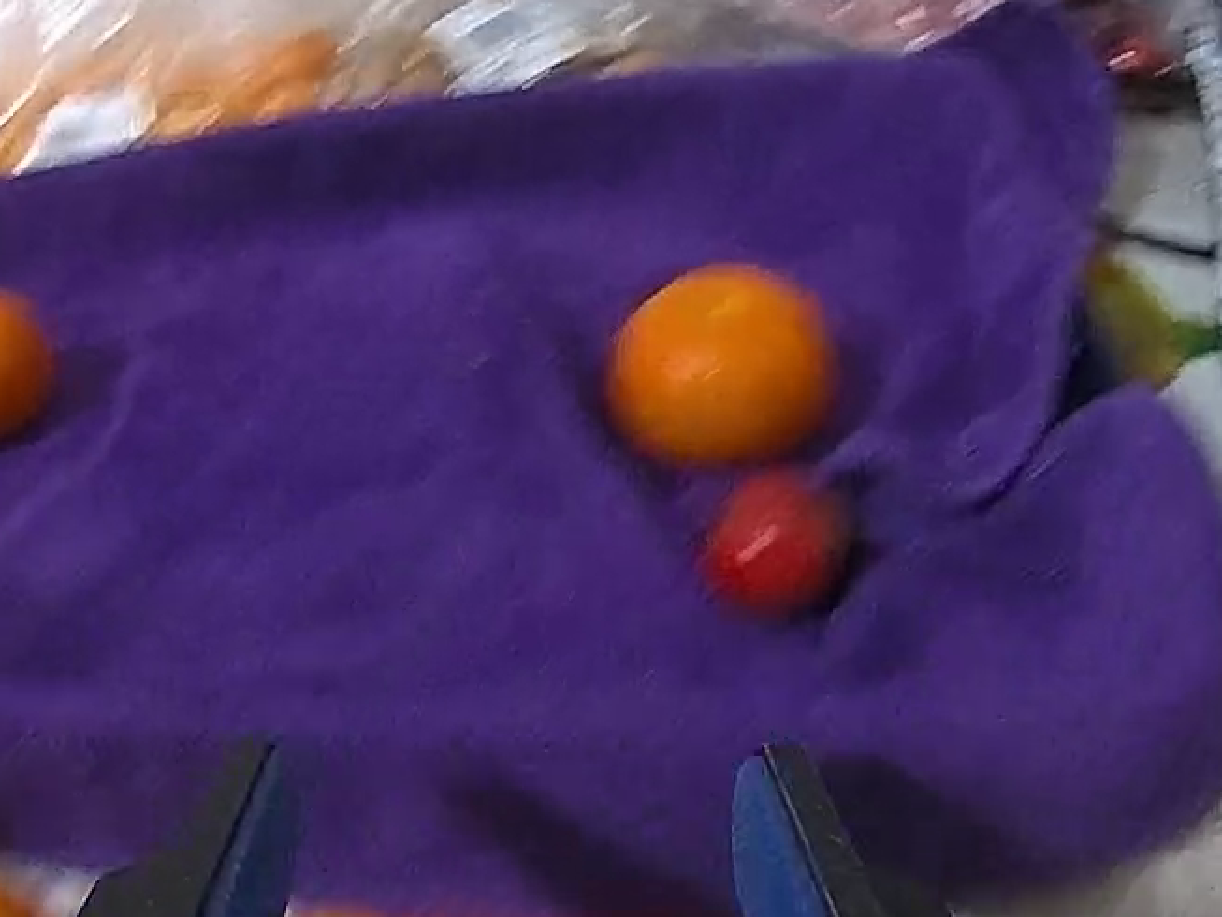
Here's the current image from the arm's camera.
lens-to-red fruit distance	0.18 meters
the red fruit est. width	0.02 meters
